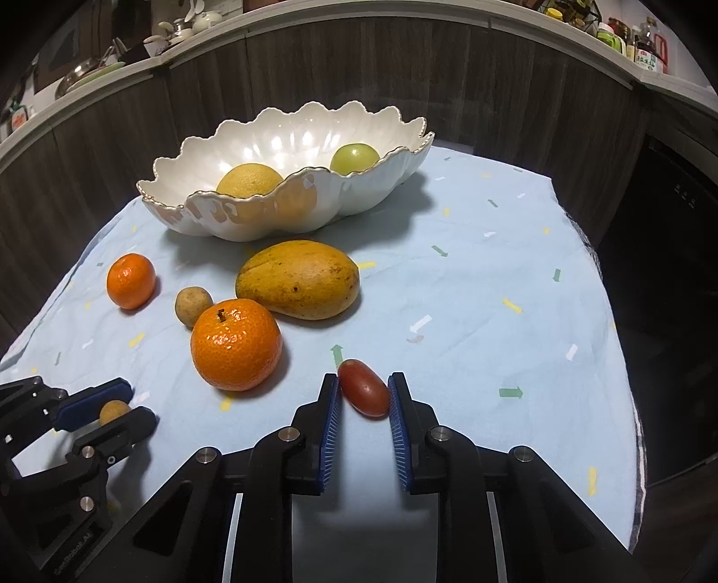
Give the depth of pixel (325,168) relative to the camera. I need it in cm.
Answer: Maybe 13.5cm.
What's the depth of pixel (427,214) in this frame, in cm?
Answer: It's roughly 22.9cm from the lens.
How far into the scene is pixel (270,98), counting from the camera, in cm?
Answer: Somewhere near 54.5cm.
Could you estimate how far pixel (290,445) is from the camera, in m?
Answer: It's about 0.073m away.
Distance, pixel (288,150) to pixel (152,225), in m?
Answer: My estimate is 0.196m.
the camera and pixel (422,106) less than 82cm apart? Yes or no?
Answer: yes
